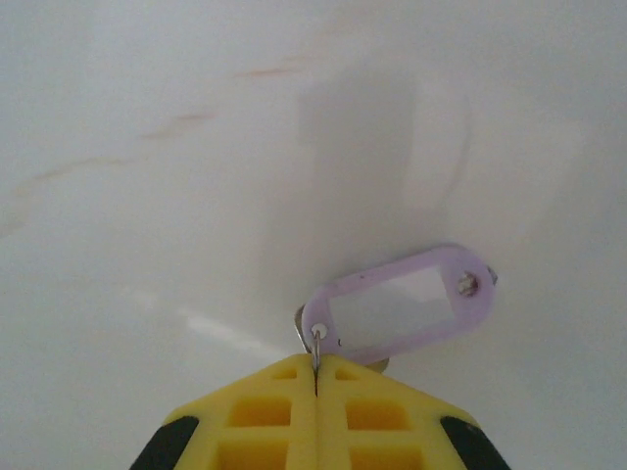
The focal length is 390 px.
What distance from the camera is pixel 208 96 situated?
9.5cm

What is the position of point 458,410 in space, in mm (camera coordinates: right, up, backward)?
(26, -31, -67)

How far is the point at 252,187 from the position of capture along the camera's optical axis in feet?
0.331

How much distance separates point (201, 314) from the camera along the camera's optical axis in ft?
0.370

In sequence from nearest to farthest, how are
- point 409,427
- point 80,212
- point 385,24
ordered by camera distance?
point 409,427 → point 385,24 → point 80,212

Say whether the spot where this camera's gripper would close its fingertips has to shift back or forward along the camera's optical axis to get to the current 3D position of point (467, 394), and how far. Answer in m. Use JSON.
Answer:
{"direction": "forward", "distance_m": 0.018}

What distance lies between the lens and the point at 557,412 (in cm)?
11.1

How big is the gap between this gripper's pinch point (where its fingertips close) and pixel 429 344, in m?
0.032

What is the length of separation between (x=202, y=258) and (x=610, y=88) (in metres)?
0.108

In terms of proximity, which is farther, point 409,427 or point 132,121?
point 132,121

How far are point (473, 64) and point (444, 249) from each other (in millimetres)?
44

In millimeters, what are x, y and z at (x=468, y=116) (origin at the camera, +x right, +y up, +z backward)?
(37, 28, -91)

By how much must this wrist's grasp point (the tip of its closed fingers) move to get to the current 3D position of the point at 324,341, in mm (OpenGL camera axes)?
(2, 5, -11)

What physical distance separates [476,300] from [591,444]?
6.1 centimetres

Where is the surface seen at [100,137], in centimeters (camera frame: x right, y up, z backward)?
(-5.6, 2.6, -10.1)

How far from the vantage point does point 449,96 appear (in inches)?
3.55

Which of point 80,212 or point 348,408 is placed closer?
point 348,408

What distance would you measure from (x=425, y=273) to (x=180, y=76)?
0.260 ft

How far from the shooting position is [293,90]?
93 mm

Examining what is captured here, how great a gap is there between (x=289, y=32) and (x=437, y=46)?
34mm

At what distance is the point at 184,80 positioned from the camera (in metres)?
0.095

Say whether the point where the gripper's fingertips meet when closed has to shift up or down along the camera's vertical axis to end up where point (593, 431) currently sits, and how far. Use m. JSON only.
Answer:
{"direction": "down", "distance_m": 0.024}

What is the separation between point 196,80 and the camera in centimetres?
9.5

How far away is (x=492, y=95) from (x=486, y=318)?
0.058 metres

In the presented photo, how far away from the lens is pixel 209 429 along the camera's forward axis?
6.1 cm

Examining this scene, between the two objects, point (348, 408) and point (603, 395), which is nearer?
point (348, 408)

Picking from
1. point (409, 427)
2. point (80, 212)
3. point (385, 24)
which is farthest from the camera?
point (80, 212)
